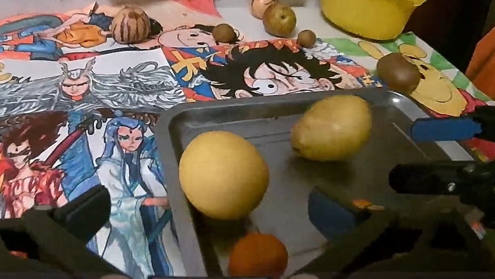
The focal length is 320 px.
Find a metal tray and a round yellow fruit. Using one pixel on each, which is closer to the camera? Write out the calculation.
Metal tray: pixel (260, 120), depth ≈ 30.8 cm
Round yellow fruit: pixel (224, 175), depth ≈ 18.8 cm
Compare the depths: 18.8 < 30.8
Closer: round yellow fruit
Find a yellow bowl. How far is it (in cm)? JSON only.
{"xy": [372, 15], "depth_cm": 47.5}
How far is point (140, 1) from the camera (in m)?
0.50
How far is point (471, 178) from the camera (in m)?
0.12
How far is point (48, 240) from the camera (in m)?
0.07
